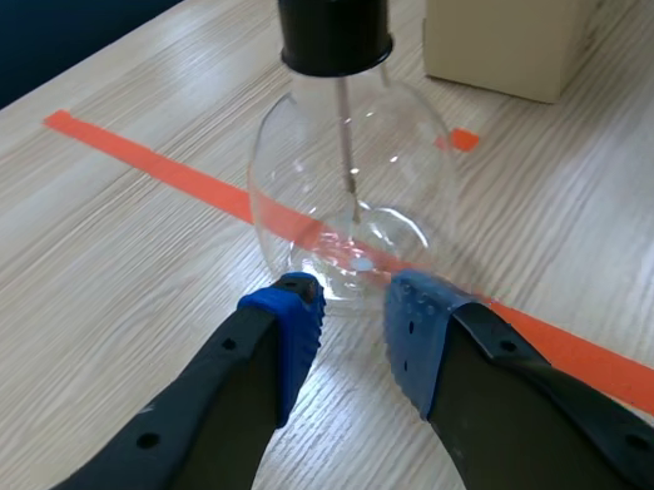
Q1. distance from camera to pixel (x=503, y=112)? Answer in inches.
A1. 13.1 in or so.

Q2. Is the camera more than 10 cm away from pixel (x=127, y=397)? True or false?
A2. True.

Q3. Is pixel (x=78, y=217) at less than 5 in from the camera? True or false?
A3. False.

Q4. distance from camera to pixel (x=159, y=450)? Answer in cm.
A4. Pixel (x=159, y=450) sits about 7.0 cm away.

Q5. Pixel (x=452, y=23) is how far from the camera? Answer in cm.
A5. Close to 33.7 cm.

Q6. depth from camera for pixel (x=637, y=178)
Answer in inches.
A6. Around 10.8 in.

